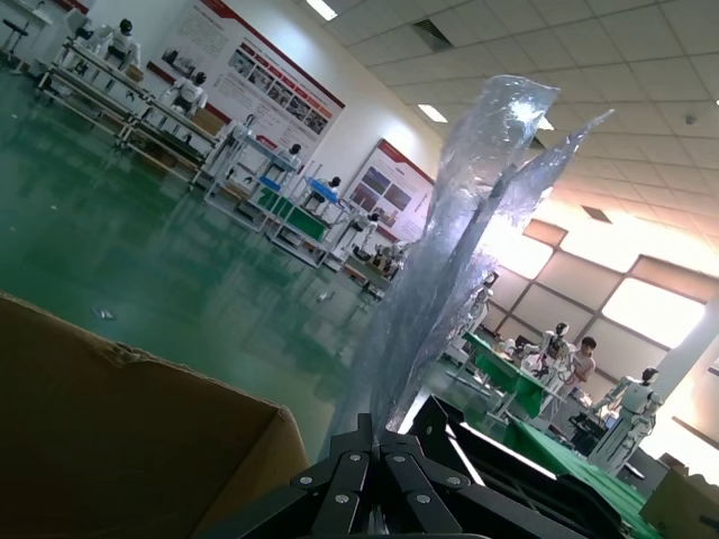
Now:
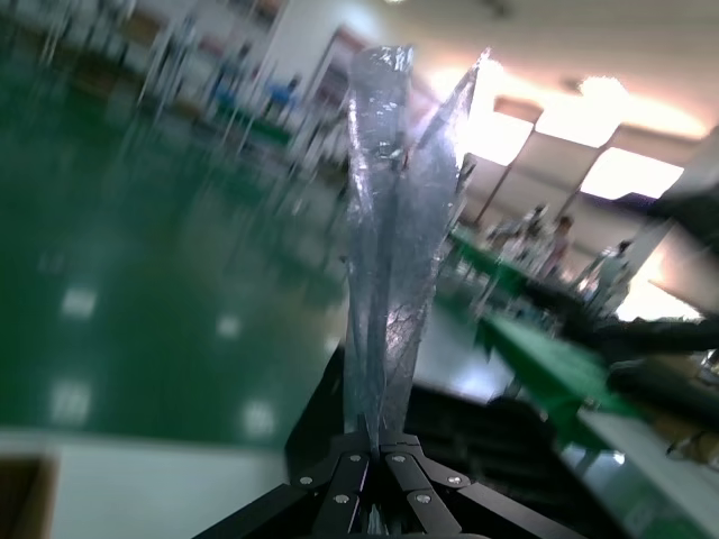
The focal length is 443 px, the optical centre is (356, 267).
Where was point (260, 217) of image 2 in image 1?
[289, 297]
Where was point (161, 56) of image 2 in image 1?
[222, 143]
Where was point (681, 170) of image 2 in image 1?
[703, 307]
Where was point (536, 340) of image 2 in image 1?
[565, 452]
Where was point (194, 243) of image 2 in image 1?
[229, 312]
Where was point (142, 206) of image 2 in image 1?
[186, 271]
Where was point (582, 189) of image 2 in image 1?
[604, 313]
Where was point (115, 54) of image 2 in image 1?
[182, 137]
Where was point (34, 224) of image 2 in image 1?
[92, 272]
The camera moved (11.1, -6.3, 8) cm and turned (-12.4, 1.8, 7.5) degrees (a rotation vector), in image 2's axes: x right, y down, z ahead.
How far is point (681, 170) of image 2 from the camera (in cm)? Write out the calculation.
Same point in image 1: (703, 307)
Lens distortion: small
Without the rotation = (703, 307) rotated by (12.4, -1.8, -7.5) degrees = (682, 167)
Parallax in y = 167 - 170 = -3 px, too small to triangulate
Depth: about 635.8 cm
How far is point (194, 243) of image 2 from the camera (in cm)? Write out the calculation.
Same point in image 1: (229, 312)
Lens distortion: small
Without the rotation = (229, 312) rotated by (12.4, -1.8, -7.5) degrees = (215, 233)
Parallax in x = 215 - 194 = 21 px
Pixels from centre = 215 - 356 = -141 px
Depth = (focal length * move right - pixels from centre * move ahead) / parallax = (443 * 11.1 - (-141) * 8) / 21 = (4917.3 - (-1128)) / 21 = 6045.3 / 21 = 287.9 cm
